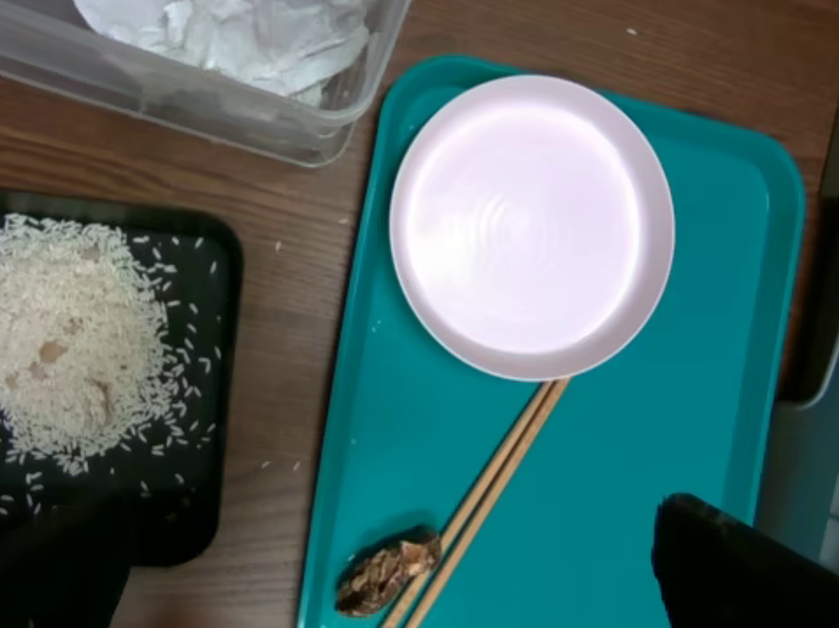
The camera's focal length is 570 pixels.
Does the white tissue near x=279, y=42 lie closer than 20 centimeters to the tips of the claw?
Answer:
nope
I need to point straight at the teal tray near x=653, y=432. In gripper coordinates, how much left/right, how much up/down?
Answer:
right by 17.7 centimeters, then down by 17.3 centimeters
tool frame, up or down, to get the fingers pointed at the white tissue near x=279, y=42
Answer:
up
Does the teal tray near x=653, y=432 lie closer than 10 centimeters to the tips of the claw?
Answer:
nope
